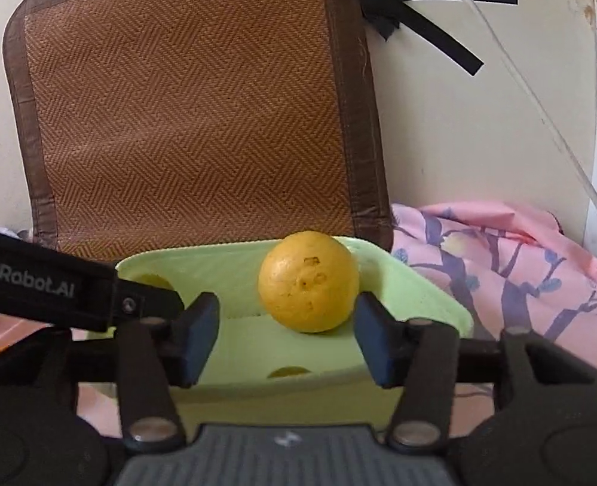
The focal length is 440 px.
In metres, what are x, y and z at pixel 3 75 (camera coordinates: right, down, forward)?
(-0.349, -0.189, 0.415)

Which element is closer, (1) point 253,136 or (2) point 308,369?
(2) point 308,369

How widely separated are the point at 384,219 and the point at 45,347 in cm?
36.9

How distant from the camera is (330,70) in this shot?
15.06 inches

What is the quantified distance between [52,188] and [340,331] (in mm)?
360

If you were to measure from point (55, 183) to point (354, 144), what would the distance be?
1.069 feet

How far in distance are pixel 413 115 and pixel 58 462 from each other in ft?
1.401

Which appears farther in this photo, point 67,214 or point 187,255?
point 67,214

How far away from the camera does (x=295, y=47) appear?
1.245 feet

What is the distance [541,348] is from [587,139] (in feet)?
1.475

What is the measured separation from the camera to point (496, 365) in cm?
9.2

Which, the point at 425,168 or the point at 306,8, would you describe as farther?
the point at 425,168

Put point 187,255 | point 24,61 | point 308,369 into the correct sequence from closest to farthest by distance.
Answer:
point 308,369
point 187,255
point 24,61

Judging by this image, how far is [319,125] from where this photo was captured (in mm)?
397

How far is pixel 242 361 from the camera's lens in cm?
26.3

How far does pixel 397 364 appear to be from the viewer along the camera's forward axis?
0.321 ft

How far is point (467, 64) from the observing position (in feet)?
1.304

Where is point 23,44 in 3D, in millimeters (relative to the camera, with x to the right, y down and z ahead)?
(-305, -212, 390)

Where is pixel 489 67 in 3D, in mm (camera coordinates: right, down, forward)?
(196, -173, 398)

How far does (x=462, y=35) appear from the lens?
15.33 inches

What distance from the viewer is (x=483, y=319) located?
0.284 meters

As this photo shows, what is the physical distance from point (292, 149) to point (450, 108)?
0.165 m

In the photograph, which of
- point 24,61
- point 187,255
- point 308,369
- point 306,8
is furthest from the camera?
point 24,61
